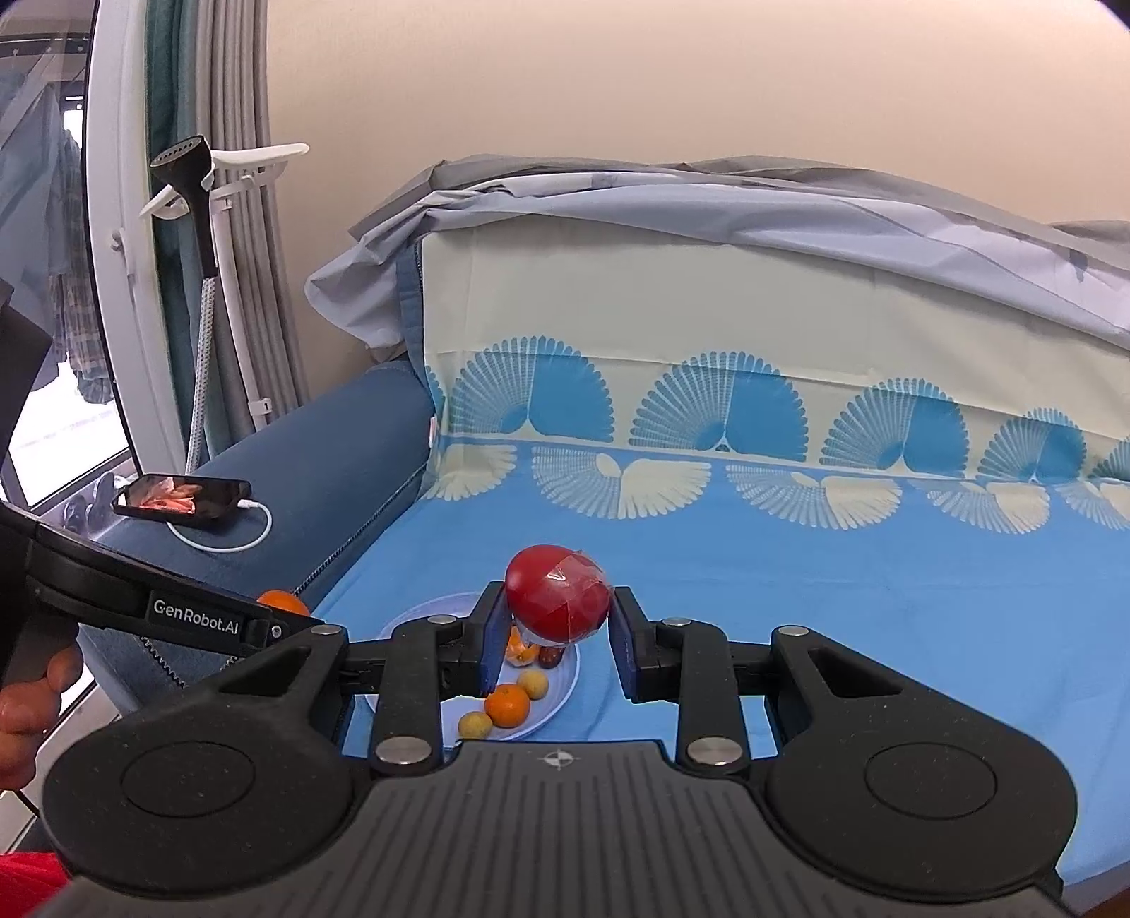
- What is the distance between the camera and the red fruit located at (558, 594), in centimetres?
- approximately 13.1 centimetres
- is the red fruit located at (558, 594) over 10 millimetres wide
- yep
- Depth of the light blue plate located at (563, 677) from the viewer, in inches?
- approximately 17.8 inches
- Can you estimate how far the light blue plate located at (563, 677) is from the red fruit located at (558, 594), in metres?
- approximately 0.356 metres
